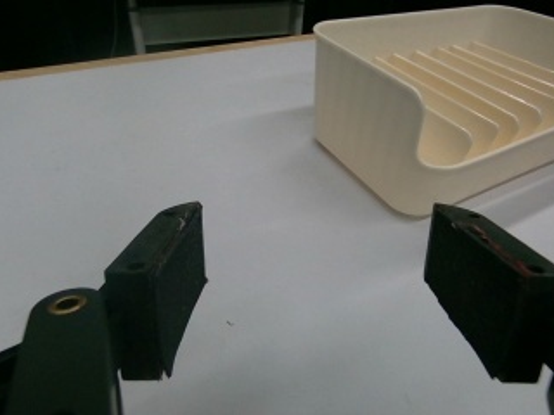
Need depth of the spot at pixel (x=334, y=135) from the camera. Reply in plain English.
The camera's distance to the spot at pixel (x=334, y=135) comes out to 291 millimetres.
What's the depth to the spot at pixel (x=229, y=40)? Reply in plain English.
Seen from the camera, the spot at pixel (x=229, y=40) lies at a depth of 1806 millimetres.
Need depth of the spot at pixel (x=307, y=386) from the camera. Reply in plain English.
Relative to the camera, the spot at pixel (x=307, y=386) sits at a depth of 172 millimetres.
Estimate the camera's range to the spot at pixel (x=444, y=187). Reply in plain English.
The camera is separated from the spot at pixel (x=444, y=187) by 240 millimetres.
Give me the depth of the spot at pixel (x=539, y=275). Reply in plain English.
Measured from the camera, the spot at pixel (x=539, y=275) is 66 millimetres away.
